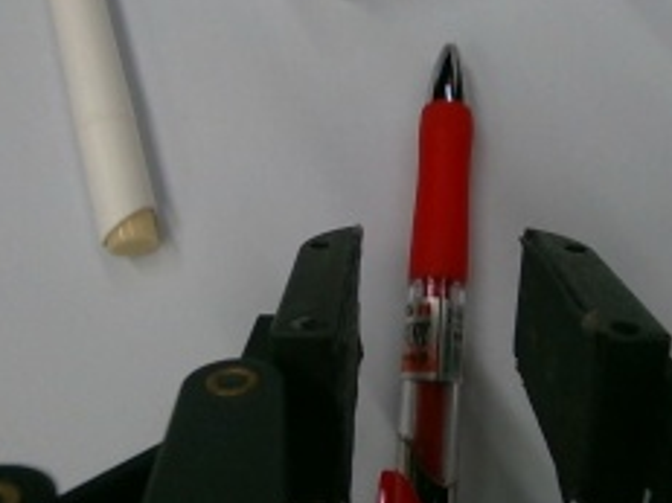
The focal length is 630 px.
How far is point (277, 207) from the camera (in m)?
0.141
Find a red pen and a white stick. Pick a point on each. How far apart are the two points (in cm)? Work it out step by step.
Red pen: pixel (443, 175), depth ≈ 13.1 cm
White stick: pixel (91, 59), depth ≈ 14.7 cm
Offset across the image ≈ 8.5 cm
Depth offset = 14.7 - 13.1 = 1.6 cm
Distance = √(offset across the image² + depth offset²) = √(8.5² + 1.6²) = 8.6 cm
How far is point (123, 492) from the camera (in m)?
0.064
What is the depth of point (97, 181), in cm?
13.7
